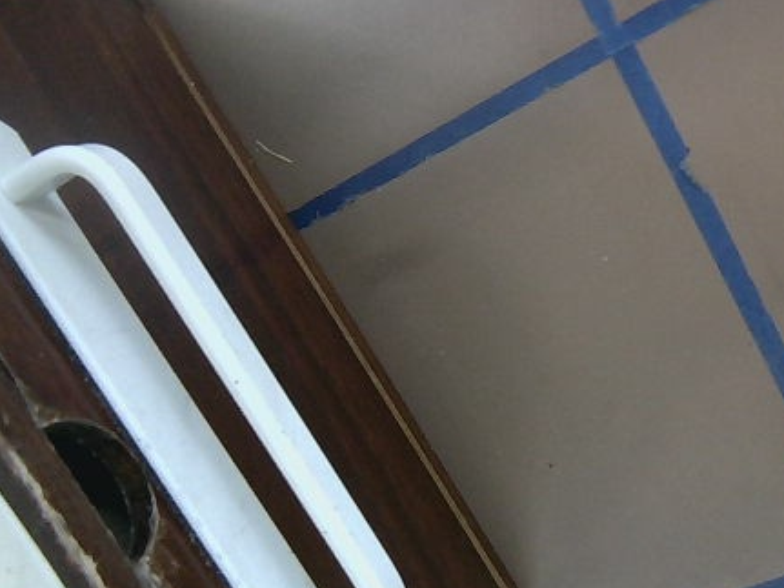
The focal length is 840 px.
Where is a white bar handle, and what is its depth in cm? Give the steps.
Position in the image: (15, 184)
Edges: (139, 444), (264, 362)
Apparent span = sqrt((264 - 139)^2 + (444 - 362)^2) = 149 px
Physical span ≈ 3.9 cm
Depth = focal length * physical span / apparent span = 840 * 3.9 / 149 = 22.0 cm
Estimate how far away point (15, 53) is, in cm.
26.7
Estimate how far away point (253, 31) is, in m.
0.369
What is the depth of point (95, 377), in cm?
22.1
